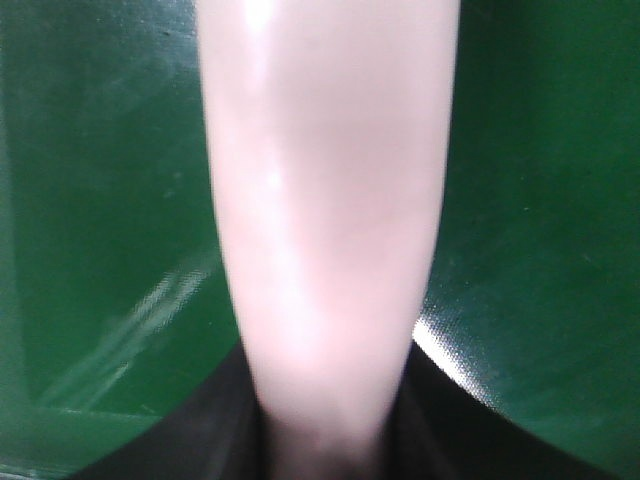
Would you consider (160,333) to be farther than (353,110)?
Yes

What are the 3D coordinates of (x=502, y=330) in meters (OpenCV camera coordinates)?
(0.064, 0.038, 0.173)

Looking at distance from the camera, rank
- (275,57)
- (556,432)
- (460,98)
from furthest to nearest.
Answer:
(556,432) > (460,98) > (275,57)

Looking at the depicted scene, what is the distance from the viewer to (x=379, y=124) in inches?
2.83

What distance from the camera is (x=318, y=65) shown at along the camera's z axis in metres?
0.067

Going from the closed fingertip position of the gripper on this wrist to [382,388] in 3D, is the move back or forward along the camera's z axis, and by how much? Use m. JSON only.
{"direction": "back", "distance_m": 0.028}

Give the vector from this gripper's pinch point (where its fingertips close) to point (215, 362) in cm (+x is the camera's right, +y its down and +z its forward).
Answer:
(-4.1, 2.4, 6.9)

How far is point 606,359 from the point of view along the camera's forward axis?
173mm

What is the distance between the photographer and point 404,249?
8.0 cm

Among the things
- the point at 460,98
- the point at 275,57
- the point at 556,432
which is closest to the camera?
the point at 275,57

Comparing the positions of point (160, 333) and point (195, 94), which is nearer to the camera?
point (195, 94)

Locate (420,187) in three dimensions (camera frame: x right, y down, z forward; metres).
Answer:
(0.016, -0.006, 0.078)

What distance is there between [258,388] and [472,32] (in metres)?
0.112

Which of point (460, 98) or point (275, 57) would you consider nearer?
point (275, 57)

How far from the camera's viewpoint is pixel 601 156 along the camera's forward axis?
14.8 cm

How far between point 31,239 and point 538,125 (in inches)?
6.90

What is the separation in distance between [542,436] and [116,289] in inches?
6.68

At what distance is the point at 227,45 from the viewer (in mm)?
71

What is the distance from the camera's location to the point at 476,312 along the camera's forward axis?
0.171m

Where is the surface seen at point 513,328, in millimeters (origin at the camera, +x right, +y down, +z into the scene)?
(67, 37, 172)

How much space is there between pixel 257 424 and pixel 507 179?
0.109m

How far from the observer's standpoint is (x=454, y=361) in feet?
0.588

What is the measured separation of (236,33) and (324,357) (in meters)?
0.052

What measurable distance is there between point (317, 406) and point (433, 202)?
40 millimetres

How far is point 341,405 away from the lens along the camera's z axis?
0.275 ft

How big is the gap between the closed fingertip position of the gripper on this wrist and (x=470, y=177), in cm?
7.3

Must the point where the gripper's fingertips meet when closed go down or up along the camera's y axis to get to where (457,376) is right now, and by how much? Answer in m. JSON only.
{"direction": "down", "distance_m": 0.027}
